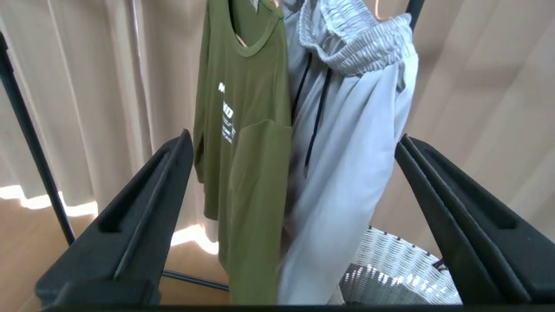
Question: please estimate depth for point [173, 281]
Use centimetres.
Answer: 99.1 cm

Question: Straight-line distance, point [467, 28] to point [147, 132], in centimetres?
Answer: 91.1 cm

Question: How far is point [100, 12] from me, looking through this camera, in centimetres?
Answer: 65.6 cm

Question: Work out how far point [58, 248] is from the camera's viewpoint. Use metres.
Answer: 1.054 m

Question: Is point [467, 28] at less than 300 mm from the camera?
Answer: No

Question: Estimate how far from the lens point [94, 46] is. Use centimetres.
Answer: 71.7 cm

